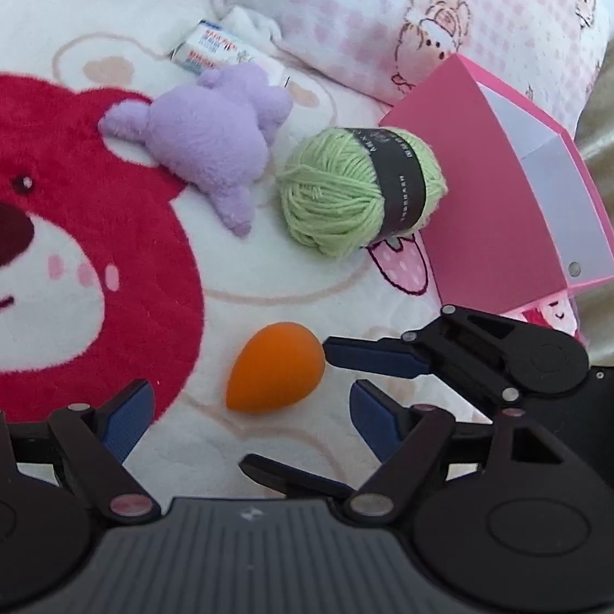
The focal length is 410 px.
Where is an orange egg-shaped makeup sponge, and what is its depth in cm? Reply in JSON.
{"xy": [280, 367], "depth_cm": 18.5}
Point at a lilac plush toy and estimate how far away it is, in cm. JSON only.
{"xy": [210, 131], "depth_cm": 21.6}
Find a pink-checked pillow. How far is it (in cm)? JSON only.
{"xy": [375, 20], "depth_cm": 29.3}
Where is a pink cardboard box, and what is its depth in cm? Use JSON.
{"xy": [520, 230], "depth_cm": 23.4}
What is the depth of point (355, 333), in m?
0.249
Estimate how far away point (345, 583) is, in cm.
4.2
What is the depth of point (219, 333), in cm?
21.0
